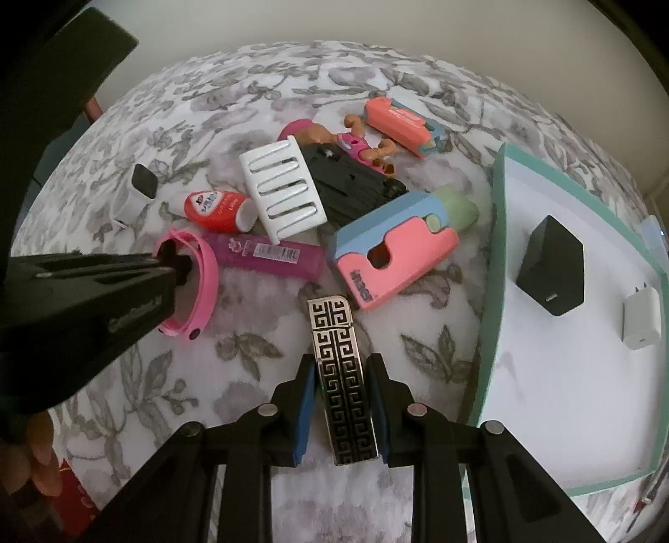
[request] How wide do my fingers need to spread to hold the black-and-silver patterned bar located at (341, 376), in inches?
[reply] About 0.7 inches
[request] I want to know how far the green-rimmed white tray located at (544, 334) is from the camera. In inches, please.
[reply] About 4.8 inches
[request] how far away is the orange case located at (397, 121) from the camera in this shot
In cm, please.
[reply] About 16.4 centimetres
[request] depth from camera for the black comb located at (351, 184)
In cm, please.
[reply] About 13.4 centimetres
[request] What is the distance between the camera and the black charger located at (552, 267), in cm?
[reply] About 10.6 centimetres
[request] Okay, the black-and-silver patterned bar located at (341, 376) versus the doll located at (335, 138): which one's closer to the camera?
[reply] The black-and-silver patterned bar
